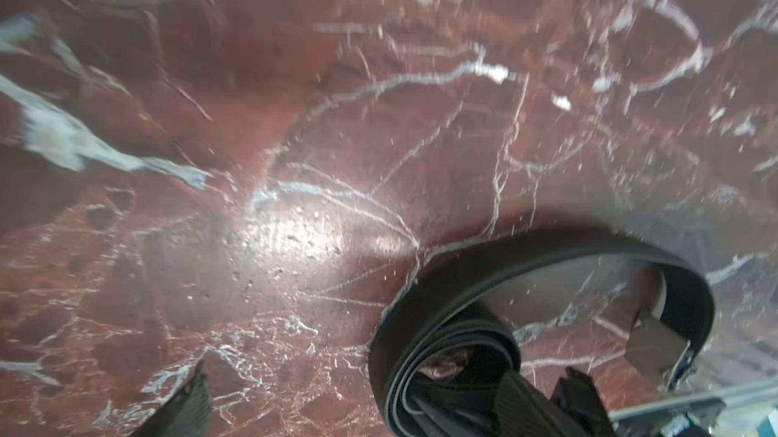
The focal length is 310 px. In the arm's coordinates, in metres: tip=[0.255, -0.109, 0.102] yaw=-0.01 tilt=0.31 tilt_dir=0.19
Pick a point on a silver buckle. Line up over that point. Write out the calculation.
Silver buckle: pixel (654, 346)
Spot straight below the gripper: (308, 243)
Offset right in the image ≈ 0.306 m
Offset up in the image ≈ -0.137 m
Image right, in the arm's axes = (cos(yaw), sin(yaw)) = (cos(-0.01), sin(-0.01)) = (1.000, -0.010)
Image up, in the arm's axes = (-sin(yaw), cos(yaw)) = (0.010, 1.000)
Move = offset right × image right + offset up × image up = 0.306 × (1.000, -0.010) + (-0.137) × (0.010, 1.000) = (0.305, -0.140) m
Goal = tip + move = (0.255, -0.109) + (0.305, -0.140) = (0.560, -0.249) m
Length of the move = √(0.305² + (-0.140)²) = 0.336 m
Lined up already (within 0.02 m)? 0.336 ≥ 0.02, so no
